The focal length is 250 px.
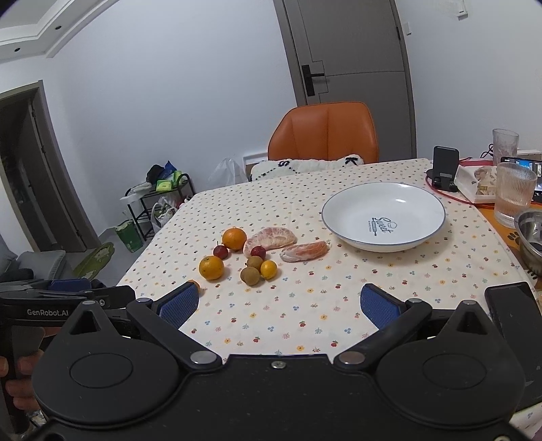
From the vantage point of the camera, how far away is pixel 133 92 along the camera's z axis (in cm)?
169.4

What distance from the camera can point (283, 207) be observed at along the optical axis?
548 millimetres

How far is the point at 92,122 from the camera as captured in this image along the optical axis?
6.024 feet

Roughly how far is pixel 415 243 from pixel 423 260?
3.7 centimetres

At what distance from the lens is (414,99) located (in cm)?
151.9

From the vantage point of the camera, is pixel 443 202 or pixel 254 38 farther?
pixel 254 38

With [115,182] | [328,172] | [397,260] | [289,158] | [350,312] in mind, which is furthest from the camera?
[115,182]

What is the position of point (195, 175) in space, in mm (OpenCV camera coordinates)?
(-708, -412, 2059)

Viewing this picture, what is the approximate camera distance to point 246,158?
6.349 feet

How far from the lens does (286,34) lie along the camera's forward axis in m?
1.420

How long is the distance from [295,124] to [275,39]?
1.008 m

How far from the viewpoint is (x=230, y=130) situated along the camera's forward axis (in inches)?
72.73

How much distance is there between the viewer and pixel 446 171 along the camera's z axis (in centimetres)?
46.7

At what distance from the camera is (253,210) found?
567mm

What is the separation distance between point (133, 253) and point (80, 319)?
2.398 metres

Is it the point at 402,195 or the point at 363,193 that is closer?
the point at 402,195

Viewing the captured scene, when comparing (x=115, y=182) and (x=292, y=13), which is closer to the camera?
(x=292, y=13)

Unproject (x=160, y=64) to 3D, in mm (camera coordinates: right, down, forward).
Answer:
(-948, -1274, 1575)

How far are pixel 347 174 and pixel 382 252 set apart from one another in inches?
13.14

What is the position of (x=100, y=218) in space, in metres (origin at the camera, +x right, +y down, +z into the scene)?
(-2.061, -0.056, 2.390)

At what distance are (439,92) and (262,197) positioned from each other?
131.9cm

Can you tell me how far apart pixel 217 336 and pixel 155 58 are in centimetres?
214.9

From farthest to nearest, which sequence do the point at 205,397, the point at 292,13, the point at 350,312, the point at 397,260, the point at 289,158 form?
the point at 292,13
the point at 289,158
the point at 397,260
the point at 350,312
the point at 205,397
